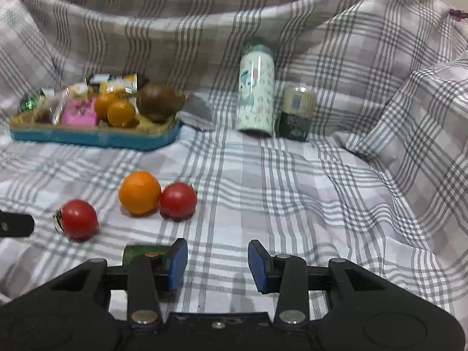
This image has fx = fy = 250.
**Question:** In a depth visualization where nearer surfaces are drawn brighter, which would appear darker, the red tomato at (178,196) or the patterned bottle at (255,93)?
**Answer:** the patterned bottle

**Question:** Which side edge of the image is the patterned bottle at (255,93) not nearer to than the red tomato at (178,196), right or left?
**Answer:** left

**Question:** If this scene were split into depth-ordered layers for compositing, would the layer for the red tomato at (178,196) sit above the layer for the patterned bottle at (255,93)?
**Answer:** yes

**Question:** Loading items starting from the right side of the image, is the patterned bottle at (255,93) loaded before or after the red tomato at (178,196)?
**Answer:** before

